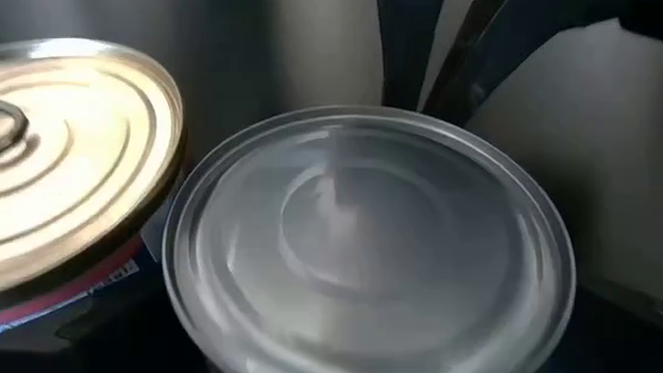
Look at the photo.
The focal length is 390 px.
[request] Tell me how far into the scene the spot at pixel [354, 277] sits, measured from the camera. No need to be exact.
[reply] 8 cm.
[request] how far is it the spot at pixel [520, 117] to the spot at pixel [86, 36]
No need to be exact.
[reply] 23 cm.
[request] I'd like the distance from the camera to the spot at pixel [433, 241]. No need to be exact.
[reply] 9 cm.
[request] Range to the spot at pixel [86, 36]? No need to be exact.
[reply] 21 cm.
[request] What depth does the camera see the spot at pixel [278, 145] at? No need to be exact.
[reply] 10 cm.
